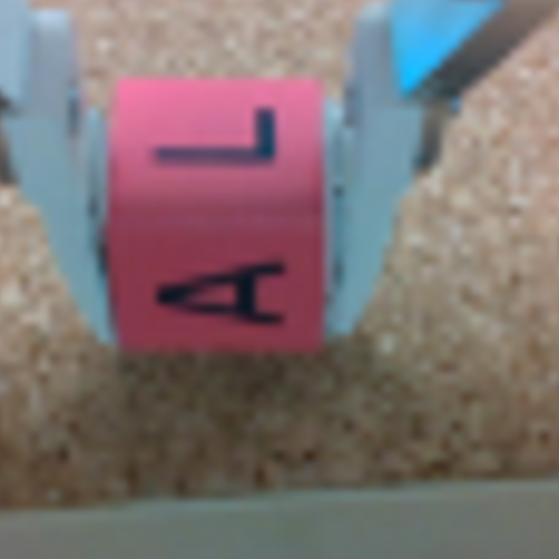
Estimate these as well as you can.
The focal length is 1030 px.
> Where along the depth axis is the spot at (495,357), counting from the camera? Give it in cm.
19.7 cm
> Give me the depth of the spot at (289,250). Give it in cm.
17.6 cm
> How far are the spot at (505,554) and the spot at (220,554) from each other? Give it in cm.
5.8 cm
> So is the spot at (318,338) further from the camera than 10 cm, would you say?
yes
